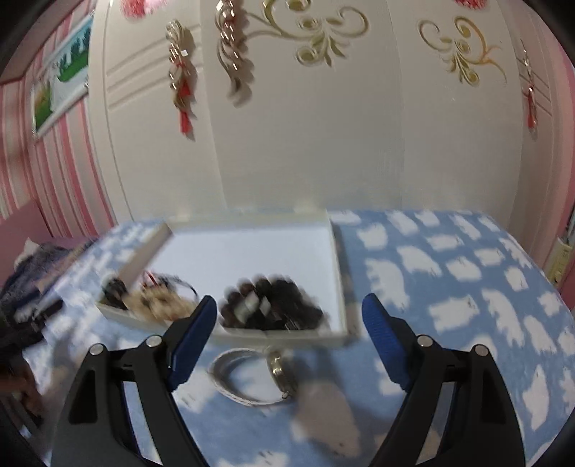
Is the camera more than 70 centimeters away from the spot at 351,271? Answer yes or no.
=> no
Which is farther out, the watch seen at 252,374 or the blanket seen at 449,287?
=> blanket
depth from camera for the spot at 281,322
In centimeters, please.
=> 19.1
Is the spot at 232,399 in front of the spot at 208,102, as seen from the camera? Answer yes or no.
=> yes
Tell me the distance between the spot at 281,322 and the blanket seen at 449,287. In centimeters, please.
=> 22.4
